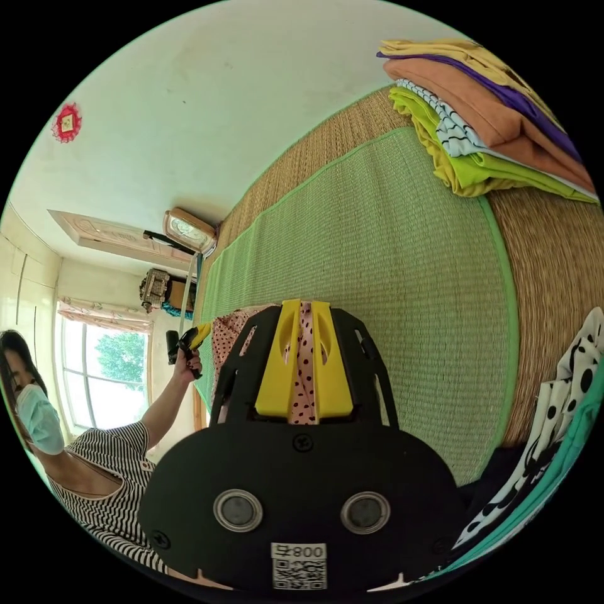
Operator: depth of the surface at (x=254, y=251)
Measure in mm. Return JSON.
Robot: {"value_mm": 473}
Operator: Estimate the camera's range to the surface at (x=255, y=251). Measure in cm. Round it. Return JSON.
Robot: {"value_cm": 47}
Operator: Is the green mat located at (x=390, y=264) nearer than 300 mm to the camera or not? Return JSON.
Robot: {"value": true}
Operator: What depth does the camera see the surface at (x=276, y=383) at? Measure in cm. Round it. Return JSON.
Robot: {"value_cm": 7}
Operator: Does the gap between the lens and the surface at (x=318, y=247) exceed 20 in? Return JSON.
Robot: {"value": false}
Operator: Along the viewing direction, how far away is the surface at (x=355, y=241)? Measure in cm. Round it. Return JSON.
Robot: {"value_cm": 23}
